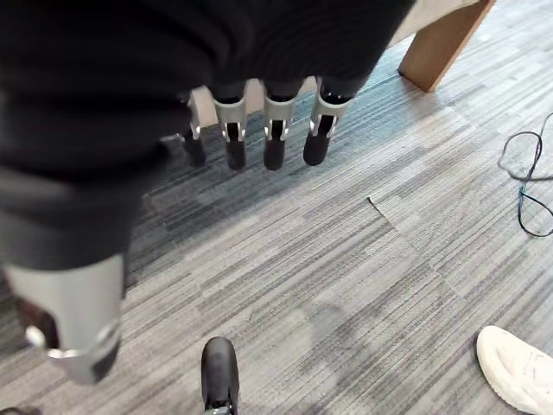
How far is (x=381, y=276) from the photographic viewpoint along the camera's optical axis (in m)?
0.627

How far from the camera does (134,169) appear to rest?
64mm

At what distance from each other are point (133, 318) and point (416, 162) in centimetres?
81.2

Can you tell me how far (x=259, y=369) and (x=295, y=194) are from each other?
16.00 inches

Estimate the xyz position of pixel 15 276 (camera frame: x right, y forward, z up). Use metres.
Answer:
(-0.060, 0.064, -0.013)

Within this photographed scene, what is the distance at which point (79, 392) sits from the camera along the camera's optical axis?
0.487 m

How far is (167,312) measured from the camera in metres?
0.556

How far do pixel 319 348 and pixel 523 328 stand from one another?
0.459m

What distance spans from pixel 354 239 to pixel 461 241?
0.272m

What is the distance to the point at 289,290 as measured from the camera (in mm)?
596

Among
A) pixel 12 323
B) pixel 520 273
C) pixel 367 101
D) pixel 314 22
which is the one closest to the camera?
pixel 314 22

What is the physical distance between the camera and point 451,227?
27.31 inches

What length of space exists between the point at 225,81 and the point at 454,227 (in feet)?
2.584

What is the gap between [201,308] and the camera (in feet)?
1.857

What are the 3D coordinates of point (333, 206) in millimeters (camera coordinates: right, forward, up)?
(163, 695, 43)

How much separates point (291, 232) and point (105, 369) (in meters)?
0.574

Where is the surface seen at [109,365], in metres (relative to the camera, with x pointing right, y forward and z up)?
(-0.054, 0.091, -0.048)

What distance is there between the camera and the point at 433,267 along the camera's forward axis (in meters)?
0.645

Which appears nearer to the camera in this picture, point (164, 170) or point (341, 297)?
point (164, 170)

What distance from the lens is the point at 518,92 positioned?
0.922 m

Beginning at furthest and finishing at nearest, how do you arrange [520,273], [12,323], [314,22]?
[520,273] > [12,323] > [314,22]

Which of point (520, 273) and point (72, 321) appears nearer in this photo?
point (72, 321)

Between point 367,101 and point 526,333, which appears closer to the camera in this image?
point 526,333
